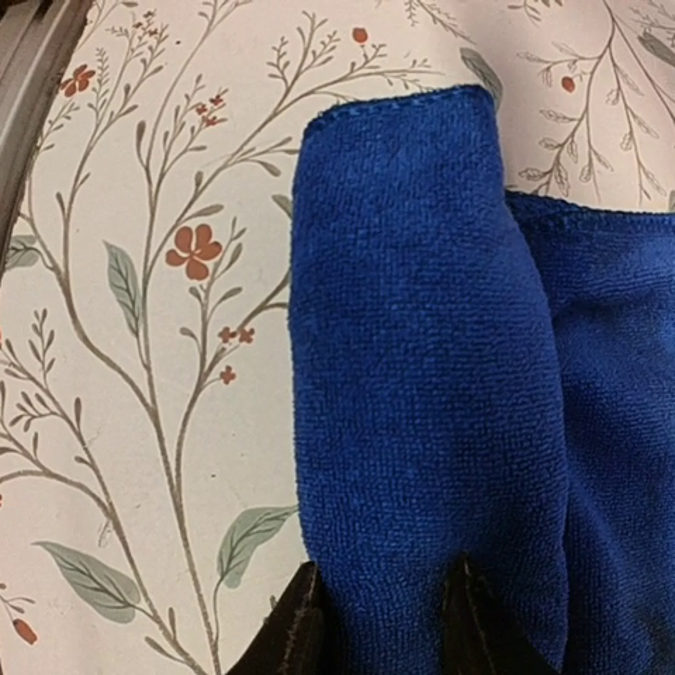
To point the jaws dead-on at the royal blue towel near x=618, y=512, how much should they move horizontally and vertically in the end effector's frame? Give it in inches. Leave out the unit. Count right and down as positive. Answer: [2.2, -0.2]
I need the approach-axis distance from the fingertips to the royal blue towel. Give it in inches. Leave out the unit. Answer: 0.4
